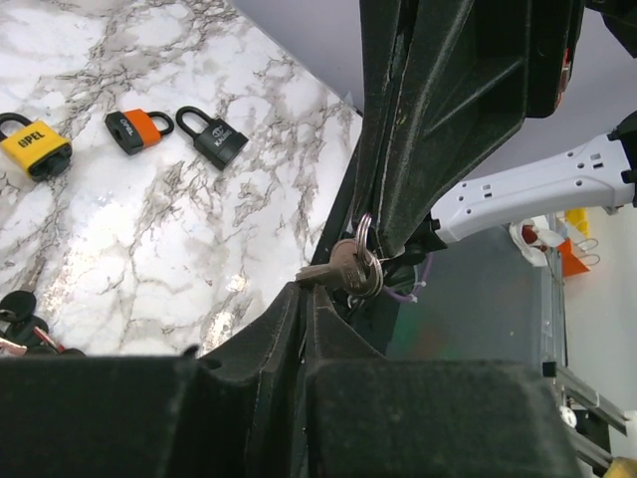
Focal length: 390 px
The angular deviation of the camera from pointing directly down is 40°.
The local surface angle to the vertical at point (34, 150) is 77°.
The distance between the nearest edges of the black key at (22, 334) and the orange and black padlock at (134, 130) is 18.9 centimeters.
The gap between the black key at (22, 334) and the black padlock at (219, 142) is 24.6 centimeters.
